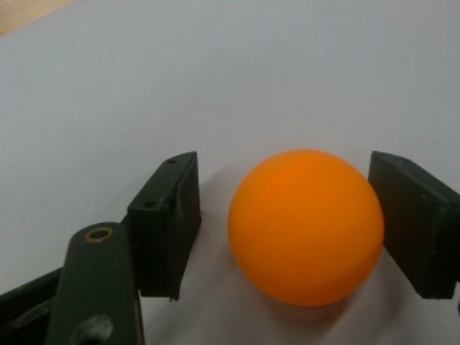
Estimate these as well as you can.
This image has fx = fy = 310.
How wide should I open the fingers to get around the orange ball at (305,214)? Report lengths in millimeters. around 38 mm
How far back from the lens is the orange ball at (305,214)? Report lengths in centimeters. around 7.2 cm
